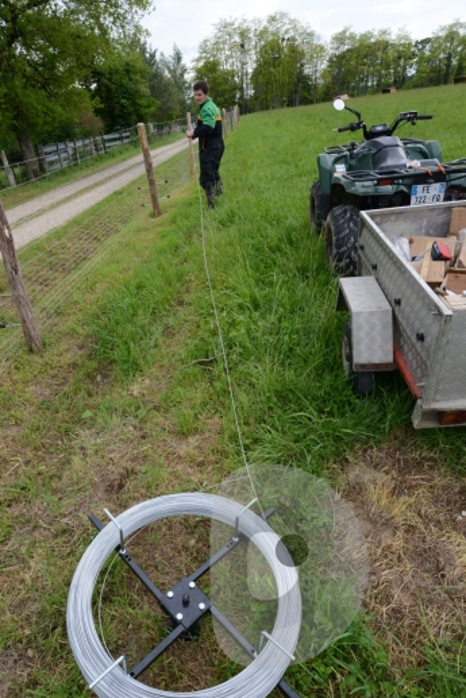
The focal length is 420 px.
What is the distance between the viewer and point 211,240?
4.77m

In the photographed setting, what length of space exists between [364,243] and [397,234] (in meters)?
0.30

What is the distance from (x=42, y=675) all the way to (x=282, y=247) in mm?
3635

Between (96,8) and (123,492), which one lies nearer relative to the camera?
(123,492)

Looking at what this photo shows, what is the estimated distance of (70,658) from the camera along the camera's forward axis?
59.5 inches

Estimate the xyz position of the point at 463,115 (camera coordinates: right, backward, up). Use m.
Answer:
(6.65, -12.37, 6.75)

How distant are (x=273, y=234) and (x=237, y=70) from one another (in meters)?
66.5

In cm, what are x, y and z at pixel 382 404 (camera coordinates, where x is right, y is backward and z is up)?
(83, -237, -31)

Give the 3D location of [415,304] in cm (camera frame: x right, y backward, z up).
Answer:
(77, -182, 19)

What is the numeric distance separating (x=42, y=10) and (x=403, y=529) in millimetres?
17578

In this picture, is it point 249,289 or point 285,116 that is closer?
point 249,289

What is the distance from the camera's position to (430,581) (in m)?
1.66

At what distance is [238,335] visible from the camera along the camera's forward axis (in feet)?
9.86

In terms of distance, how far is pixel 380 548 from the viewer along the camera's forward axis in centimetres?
178

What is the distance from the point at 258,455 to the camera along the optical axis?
2187 mm

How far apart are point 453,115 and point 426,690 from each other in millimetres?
15238

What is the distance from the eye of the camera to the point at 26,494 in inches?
84.2

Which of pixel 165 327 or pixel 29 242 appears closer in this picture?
pixel 165 327

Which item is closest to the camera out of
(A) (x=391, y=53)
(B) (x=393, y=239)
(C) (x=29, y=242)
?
(B) (x=393, y=239)

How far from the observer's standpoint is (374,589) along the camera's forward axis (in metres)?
1.64

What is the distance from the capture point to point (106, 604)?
65.9 inches

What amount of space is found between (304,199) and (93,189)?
676 cm

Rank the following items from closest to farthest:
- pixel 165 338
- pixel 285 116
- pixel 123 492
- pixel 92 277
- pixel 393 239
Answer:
pixel 123 492 < pixel 393 239 < pixel 165 338 < pixel 92 277 < pixel 285 116
